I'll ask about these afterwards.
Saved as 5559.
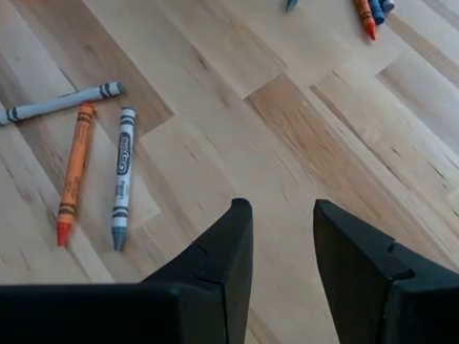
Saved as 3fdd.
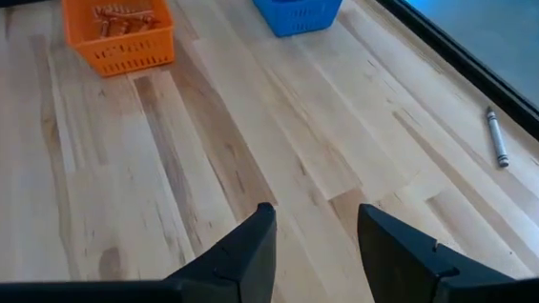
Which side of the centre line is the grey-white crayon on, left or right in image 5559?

left

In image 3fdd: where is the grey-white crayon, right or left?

right

